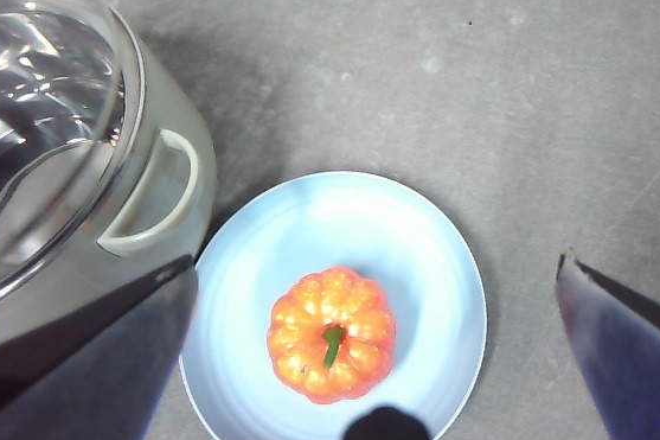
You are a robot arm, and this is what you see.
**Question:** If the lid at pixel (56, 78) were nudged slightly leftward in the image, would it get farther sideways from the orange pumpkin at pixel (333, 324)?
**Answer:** yes

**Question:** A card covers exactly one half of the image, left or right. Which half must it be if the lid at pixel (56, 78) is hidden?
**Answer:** left

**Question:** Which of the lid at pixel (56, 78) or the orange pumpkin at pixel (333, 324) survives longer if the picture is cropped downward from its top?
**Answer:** the orange pumpkin

